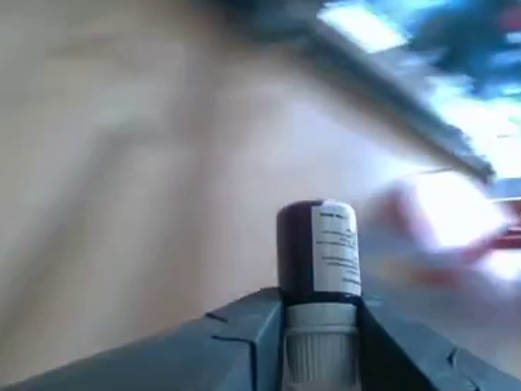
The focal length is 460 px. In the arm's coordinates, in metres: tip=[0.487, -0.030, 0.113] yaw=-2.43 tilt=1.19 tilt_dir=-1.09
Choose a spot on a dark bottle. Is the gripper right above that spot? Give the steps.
Dark bottle: at (319, 263)
Going straight down, the gripper lands at: (323, 305)
Error right in the picture ≈ -0.009 m
Error up in the picture ≈ 0.001 m
Picture right, in the arm's axes = (cos(yaw), sin(yaw)) = (cos(-2.43), sin(-2.43)) = (-0.757, -0.653)
Picture up, in the arm's axes = (-sin(yaw), cos(yaw)) = (0.653, -0.757)
Move = error right × picture right + error up × picture up = -0.009 × (-0.757, -0.653) + 0.001 × (0.653, -0.757) = (0.007, 0.005) m
New position = tip + move = (0.487, -0.030) + (0.007, 0.005) = (0.494, -0.025) m
Distance to move = √(0.007² + 0.005²) = 0.009 m
Lined up (within 0.02 m)? 0.009 < 0.02, so yes
